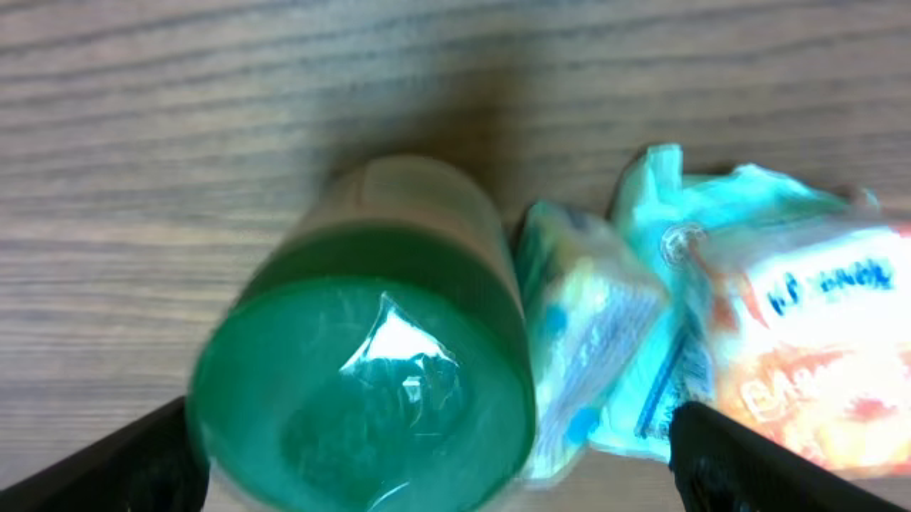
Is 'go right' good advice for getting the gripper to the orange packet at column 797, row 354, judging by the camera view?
Yes.
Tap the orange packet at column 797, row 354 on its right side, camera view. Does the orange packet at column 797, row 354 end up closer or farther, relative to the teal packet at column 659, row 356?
Closer.
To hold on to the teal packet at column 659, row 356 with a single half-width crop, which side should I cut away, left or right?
Left.
